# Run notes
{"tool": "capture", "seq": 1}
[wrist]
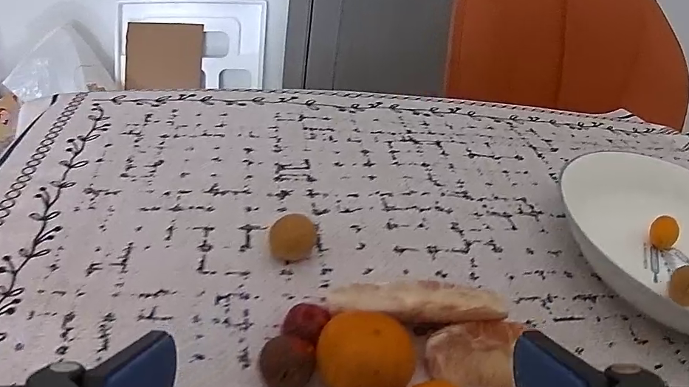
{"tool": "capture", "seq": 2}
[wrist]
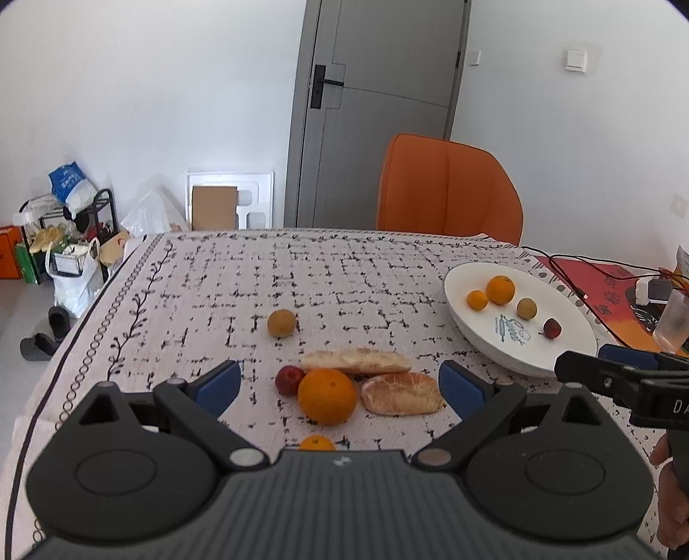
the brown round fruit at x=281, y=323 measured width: 0.027 m
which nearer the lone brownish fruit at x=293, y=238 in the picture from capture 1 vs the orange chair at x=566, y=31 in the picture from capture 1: the lone brownish fruit
